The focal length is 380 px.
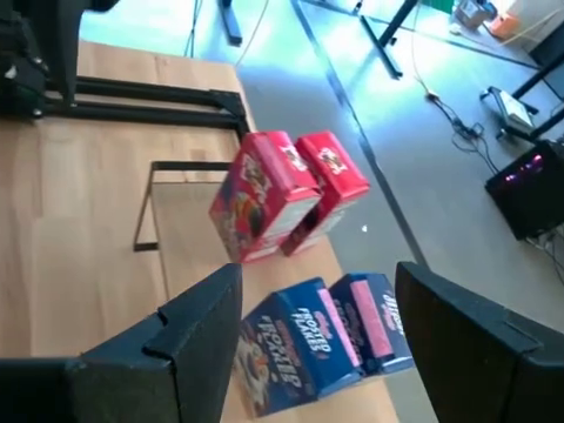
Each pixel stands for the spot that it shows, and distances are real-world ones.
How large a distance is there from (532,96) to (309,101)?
2797 mm

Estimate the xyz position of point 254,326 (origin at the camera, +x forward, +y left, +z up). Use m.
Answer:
(0.286, 0.020, -0.086)

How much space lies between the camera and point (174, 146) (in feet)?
2.078

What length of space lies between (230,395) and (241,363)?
0.113 feet

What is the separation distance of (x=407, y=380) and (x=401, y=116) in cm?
183.8

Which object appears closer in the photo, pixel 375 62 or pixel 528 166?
pixel 528 166

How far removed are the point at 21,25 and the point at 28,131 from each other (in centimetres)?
14.5

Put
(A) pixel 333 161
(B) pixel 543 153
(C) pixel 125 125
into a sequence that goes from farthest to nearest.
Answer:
(B) pixel 543 153 > (C) pixel 125 125 > (A) pixel 333 161

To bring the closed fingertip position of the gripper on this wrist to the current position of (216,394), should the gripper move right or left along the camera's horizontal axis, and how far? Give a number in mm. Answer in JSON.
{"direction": "left", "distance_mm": 26}

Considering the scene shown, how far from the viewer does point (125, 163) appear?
1.894 feet

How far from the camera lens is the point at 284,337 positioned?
253 mm

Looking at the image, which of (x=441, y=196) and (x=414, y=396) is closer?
(x=414, y=396)

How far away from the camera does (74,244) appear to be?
48.3 cm

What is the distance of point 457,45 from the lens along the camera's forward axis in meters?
3.997

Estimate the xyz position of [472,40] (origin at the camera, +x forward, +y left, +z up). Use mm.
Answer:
(4347, -2218, 1985)

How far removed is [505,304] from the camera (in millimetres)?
2075

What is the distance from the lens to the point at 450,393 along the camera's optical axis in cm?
7.7

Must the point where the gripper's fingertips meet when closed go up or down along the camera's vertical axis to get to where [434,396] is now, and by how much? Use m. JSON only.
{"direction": "down", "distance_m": 0.023}

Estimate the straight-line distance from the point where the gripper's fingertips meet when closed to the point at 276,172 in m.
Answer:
0.209

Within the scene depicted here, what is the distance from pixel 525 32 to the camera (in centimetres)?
461.8

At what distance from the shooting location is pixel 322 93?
2474 millimetres

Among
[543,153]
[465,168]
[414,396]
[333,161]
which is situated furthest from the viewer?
[465,168]

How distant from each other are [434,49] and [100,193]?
3.914 m

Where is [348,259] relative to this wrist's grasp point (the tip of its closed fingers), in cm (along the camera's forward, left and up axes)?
(167.9, -30.1, -20.5)

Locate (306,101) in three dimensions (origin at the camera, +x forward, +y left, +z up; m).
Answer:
(2.351, -0.151, 0.679)

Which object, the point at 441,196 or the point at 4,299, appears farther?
the point at 441,196

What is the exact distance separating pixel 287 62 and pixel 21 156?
2217 mm
